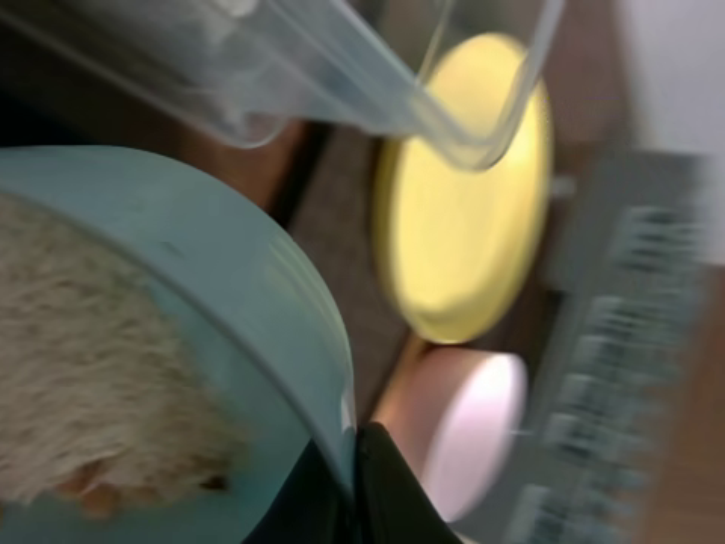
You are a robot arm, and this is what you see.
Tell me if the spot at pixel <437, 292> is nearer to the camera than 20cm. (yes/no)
no

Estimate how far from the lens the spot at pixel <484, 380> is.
36.7cm

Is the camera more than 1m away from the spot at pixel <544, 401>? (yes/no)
no

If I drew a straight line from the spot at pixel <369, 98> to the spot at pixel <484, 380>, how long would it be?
22.6cm

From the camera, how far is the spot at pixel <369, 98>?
23.8cm

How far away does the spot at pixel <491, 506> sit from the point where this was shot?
46.1cm

